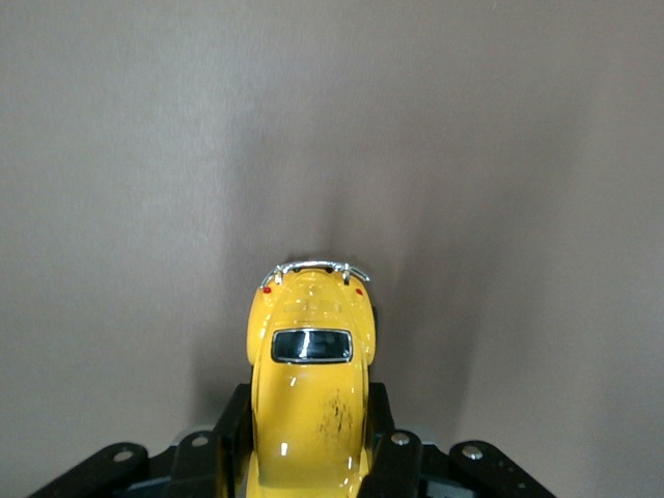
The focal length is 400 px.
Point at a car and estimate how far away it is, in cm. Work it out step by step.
Position in the image: (308, 353)
Edges: (252, 379), (367, 379)
Span in pixels = 367 − 252 = 115 px
Real span ≈ 3.7 cm
Depth = focal length × real span / span in pixels = 400 × 3.7 / 115 = 12.9 cm
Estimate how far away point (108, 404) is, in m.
0.155
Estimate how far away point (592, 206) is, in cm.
15.8
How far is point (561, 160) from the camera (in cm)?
15.4
